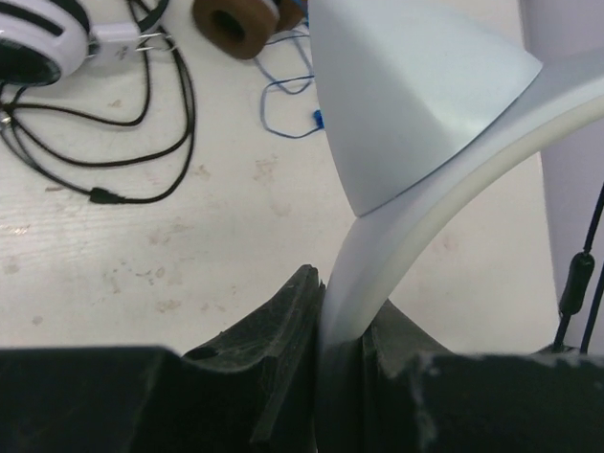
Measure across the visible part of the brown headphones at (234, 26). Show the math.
True size ≈ 9.9 cm
Opposite edges: (197, 26), (294, 26)
Apparent size = 294 - 197 = 97 px
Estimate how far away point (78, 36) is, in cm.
30.0
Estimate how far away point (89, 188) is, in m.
0.36
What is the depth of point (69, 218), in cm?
35.5
